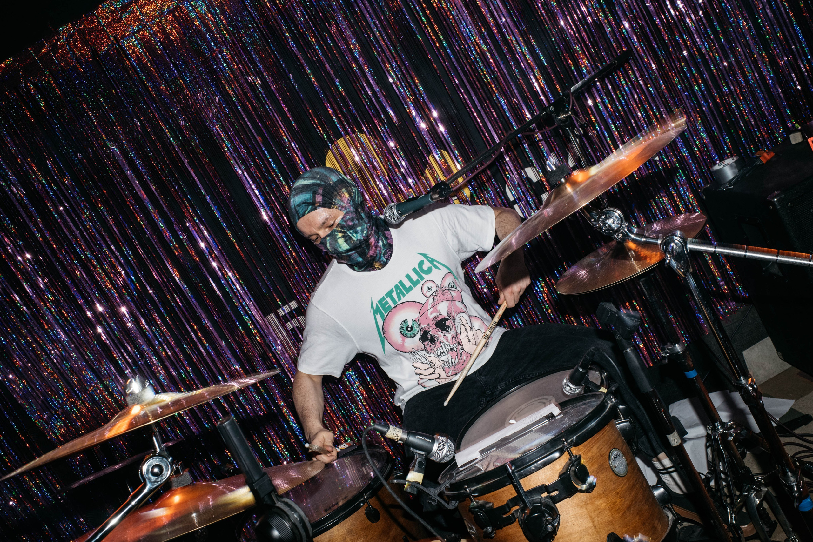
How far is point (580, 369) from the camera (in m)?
1.278
